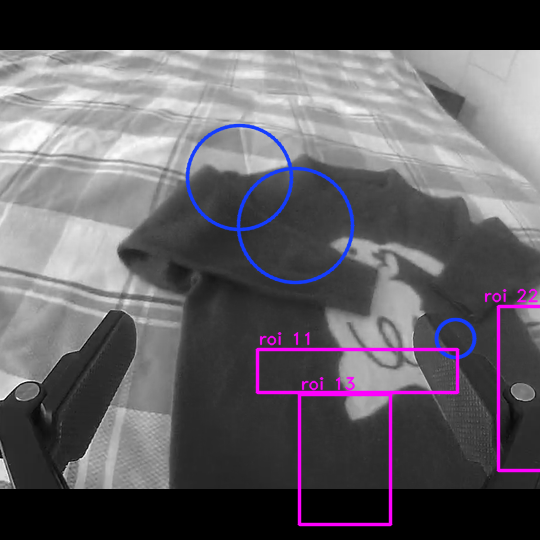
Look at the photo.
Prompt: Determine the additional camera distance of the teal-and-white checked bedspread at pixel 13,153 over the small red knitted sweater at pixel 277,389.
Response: It's 11.0 cm farther away.

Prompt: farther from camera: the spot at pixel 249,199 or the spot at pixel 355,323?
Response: The more distant is the spot at pixel 249,199.

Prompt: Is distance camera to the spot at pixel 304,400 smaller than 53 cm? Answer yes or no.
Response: Yes.

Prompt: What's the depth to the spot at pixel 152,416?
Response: Maybe 21.2 cm.

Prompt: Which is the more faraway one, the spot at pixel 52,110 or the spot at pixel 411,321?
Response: It would be the spot at pixel 52,110.

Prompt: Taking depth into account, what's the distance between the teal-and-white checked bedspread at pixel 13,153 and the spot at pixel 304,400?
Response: I'd say 41.6 cm.

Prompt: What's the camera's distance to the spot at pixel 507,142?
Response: I'd say 139.7 cm.

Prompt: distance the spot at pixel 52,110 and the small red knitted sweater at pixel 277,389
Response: Around 49.6 cm, point to point.

